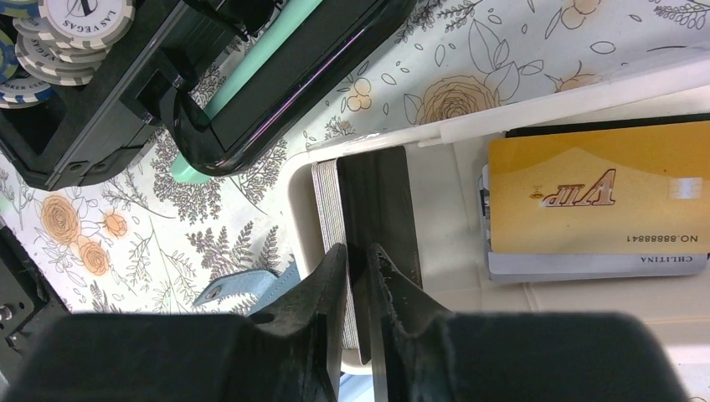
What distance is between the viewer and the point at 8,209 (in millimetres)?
294

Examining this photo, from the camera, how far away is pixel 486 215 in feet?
0.570

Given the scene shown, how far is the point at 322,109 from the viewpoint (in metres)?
0.201

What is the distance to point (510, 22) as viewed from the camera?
166mm

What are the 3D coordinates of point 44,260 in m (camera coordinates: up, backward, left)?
(-0.046, -0.294, 0.258)

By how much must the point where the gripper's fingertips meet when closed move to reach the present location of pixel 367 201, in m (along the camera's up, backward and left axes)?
(0.020, -0.009, -0.005)

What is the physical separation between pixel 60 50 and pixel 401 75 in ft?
0.540

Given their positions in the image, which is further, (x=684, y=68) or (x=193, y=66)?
(x=193, y=66)

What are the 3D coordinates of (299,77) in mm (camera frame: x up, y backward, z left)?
(50, -142, 23)

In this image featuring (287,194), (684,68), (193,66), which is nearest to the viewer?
(684,68)

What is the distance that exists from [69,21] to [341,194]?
0.474 ft

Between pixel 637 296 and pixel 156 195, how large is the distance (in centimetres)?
27.8

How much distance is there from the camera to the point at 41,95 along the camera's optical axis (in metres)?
0.193

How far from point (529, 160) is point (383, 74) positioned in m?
0.084

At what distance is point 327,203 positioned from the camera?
14.7cm

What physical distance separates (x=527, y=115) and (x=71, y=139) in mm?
219

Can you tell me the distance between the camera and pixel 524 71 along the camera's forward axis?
16.9 centimetres

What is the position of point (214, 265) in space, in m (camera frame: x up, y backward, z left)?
(-0.041, -0.245, 0.097)

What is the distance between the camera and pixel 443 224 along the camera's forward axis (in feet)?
0.632

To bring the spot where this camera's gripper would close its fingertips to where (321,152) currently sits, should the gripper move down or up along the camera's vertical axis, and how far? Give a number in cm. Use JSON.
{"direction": "up", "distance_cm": 3.9}

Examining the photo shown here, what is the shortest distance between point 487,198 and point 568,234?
38 mm

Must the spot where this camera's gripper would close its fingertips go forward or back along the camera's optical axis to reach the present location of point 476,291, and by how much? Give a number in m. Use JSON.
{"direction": "forward", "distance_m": 0.041}

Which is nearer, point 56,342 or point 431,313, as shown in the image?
point 56,342

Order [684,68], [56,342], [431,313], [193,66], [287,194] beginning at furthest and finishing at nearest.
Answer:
[193,66]
[287,194]
[684,68]
[431,313]
[56,342]

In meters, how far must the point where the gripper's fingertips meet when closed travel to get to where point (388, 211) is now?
0.032

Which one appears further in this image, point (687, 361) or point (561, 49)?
point (561, 49)

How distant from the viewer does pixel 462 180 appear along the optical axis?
0.185 meters
